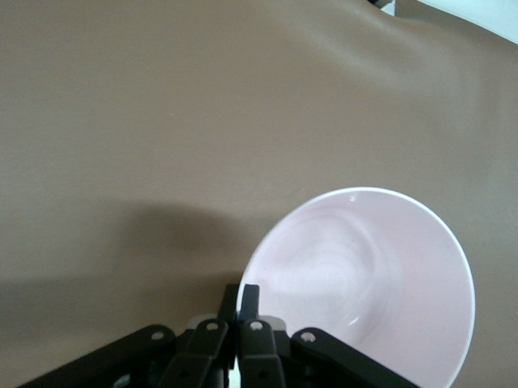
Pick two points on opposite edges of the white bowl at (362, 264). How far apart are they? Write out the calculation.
True span ≈ 11.8 cm
Edge pixels: (268, 234), (474, 314)
Apparent span = √((474 − 268)² + (314 − 234)²) = 221 px
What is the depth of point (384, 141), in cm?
33.9
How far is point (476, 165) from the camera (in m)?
0.397
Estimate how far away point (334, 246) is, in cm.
19.5
